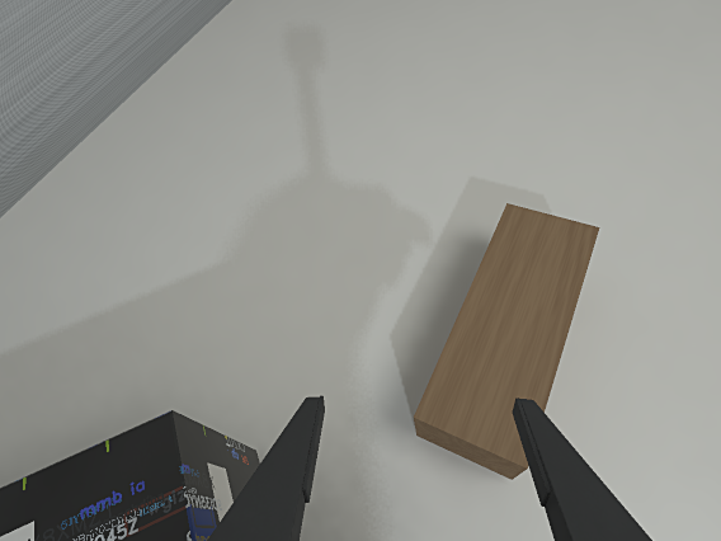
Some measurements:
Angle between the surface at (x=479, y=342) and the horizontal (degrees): 0
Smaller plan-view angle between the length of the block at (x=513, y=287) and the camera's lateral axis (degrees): 63
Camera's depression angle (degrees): 55
